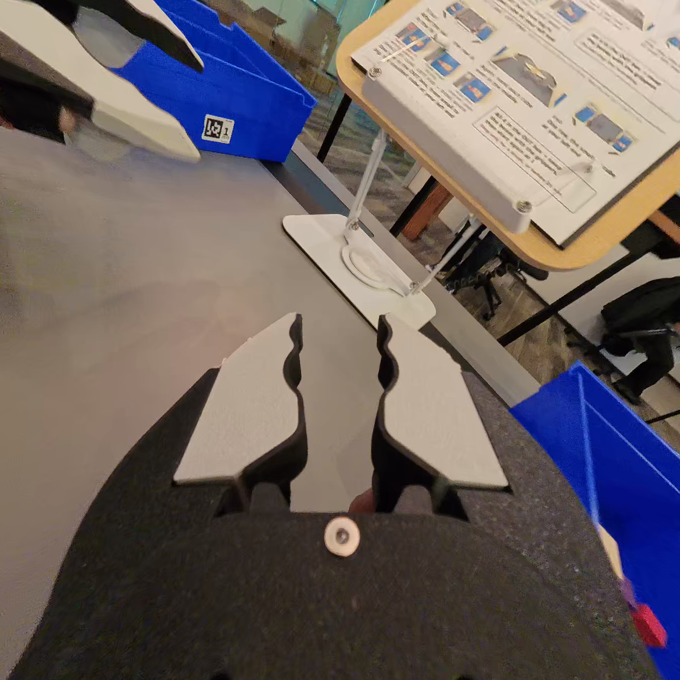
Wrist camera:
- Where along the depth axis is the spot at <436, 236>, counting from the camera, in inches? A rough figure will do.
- I'd estimate 128 in.
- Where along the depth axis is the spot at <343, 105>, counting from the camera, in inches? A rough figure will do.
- I'd estimate 61 in.
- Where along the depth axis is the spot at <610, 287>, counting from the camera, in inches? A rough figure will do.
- I'd estimate 134 in.
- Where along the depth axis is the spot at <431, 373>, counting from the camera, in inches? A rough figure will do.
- I'd estimate 4 in.
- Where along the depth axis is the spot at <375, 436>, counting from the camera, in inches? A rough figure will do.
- I'd estimate 3 in.
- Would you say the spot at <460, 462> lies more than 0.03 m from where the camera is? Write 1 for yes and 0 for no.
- 1
